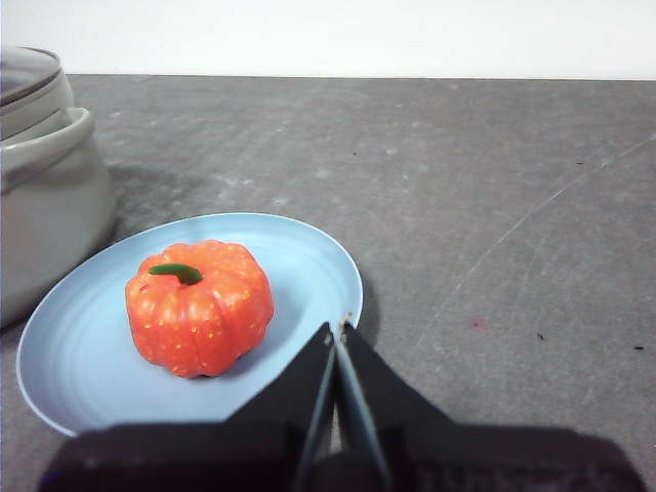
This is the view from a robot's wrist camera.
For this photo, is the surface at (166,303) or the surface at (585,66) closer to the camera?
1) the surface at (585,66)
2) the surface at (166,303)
2) the surface at (166,303)
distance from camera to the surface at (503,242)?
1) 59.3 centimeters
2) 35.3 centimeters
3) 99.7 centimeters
2) 35.3 centimeters
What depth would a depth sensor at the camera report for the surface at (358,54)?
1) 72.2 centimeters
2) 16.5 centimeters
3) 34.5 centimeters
1) 72.2 centimeters
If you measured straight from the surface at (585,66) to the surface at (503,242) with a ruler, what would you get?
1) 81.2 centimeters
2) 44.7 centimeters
2) 44.7 centimeters
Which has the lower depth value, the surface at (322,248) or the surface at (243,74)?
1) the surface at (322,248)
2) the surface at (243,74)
1) the surface at (322,248)
